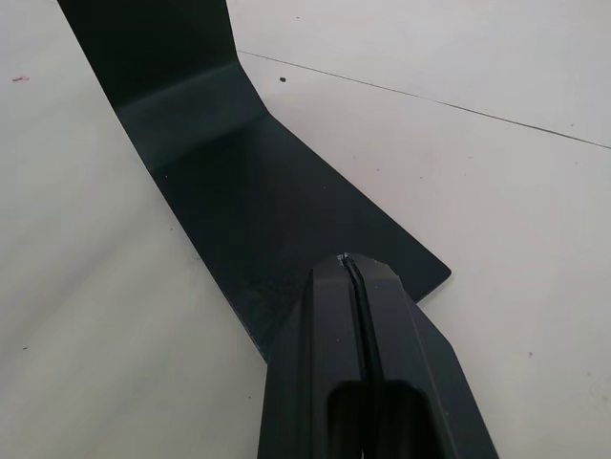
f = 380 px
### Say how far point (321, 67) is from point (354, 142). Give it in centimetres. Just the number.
5.2

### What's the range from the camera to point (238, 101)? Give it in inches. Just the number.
5.6

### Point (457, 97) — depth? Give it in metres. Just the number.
0.150

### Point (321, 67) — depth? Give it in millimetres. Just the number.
167

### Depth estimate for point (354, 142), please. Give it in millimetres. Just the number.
137

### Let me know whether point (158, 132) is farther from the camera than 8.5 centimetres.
Yes.

